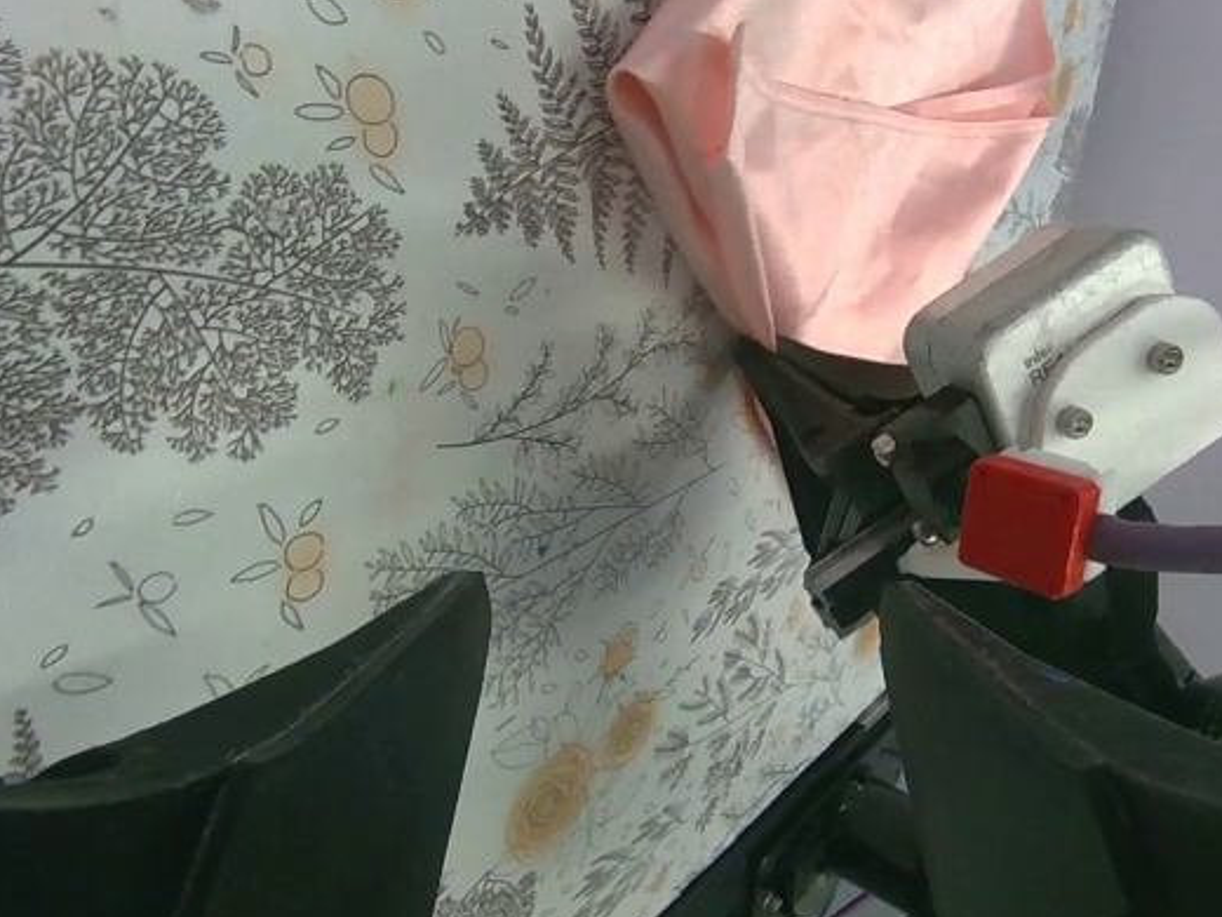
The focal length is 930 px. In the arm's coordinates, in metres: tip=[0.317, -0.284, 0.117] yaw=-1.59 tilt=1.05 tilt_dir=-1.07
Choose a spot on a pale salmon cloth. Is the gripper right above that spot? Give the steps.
Pale salmon cloth: pixel (830, 95)
Going straight down, the gripper lands at: (314, 464)
Gap right in the image ~ 0.203 m
Gap up in the image ~ 0.069 m
Image right, in the arm's axes = (cos(yaw), sin(yaw)) = (cos(-1.59), sin(-1.59)) = (-0.019, -1.000)
Image up, in the arm's axes = (-sin(yaw), cos(yaw)) = (1.000, -0.019)
Move = gap right * image right + gap up * image up = 0.203 * (-0.019, -1.000) + 0.069 * (1.000, -0.019) = (0.065, -0.204) m
Goal = tip + move = (0.317, -0.284) + (0.065, -0.204) = (0.382, -0.488) m
Distance to move = sqrt(0.065**2 + (-0.204)**2) = 0.214 m
Lined up (within 0.02 m)? 0.214 >= 0.02, so no
